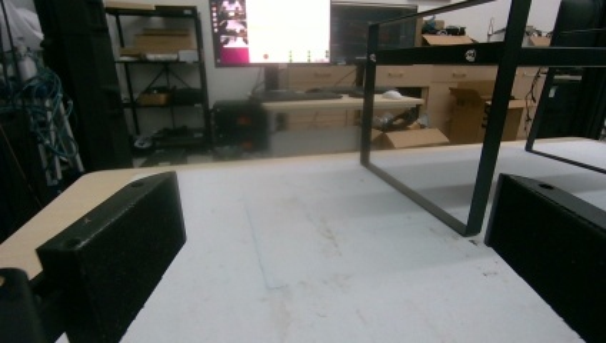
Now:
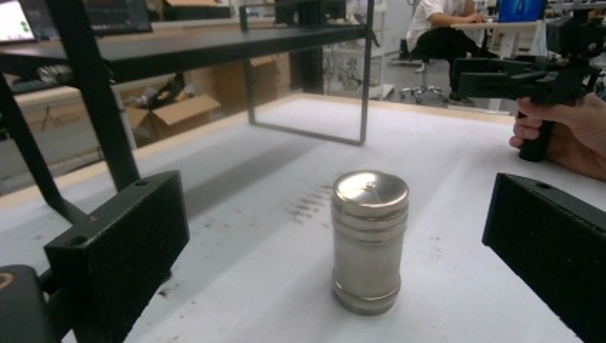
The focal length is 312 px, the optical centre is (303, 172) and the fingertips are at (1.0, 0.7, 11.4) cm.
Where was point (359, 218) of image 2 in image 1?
out of view
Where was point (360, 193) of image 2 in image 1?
out of view
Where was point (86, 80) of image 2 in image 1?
[507, 58]
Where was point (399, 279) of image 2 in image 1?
out of view
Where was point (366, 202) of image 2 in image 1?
out of view
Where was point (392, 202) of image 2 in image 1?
out of view
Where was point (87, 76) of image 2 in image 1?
[508, 56]
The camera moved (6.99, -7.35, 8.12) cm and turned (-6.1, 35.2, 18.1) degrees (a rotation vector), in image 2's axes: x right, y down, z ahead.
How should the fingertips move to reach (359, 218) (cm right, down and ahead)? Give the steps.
Match in image 1: out of view, so can't triangulate
Depth ≈ 15.4 cm
Right of the camera = (x − centre x) × depth ÷ focal length = (359 − 303) × 15.4 ÷ 312 = 2.8 cm
Down from the camera = (y − centre y) × depth ÷ focal length = (218 − 172) × 15.4 ÷ 312 = 2.3 cm
From the fingertips = (right, down, depth) − fingertips = (2.8, 2.3, 15.4) − (1.0, 0.7, 11.4) = (1.8, 1.6, 4.0) cm
Would closing now pinch that exact spot? no
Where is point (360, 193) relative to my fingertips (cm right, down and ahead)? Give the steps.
Match in image 1: out of view, so can't triangulate
Depth ≈ 16.1 cm
Right of the camera = (x − centre x) × depth ÷ focal length = (360 − 303) × 16.1 ÷ 312 = 2.9 cm
Down from the camera = (y − centre y) × depth ÷ focal length = (193 − 172) × 16.1 ÷ 312 = 1.1 cm
From the fingertips = (right, down, depth) − fingertips = (2.9, 1.1, 16.1) − (1.0, 0.7, 11.4) = (1.9, 0.4, 4.7) cm
Would closing now pinch that exact spot? no
